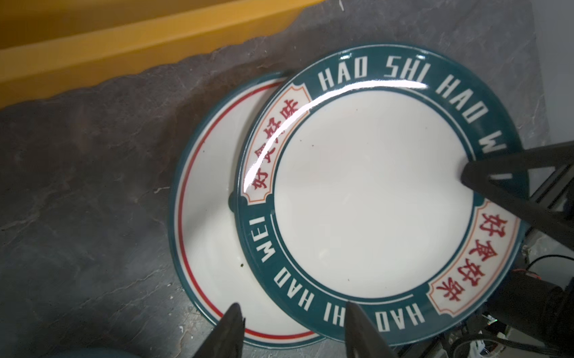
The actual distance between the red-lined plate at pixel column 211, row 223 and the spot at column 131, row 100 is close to 3.6 in.
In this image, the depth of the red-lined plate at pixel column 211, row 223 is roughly 6.4 in.
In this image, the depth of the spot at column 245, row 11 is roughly 4.0 in.
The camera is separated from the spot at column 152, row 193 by 6.2 in.
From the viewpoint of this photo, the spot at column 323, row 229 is 6.8 in away.
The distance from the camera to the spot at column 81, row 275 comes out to 5.7 in.
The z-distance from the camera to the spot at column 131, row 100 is 5.9 in.
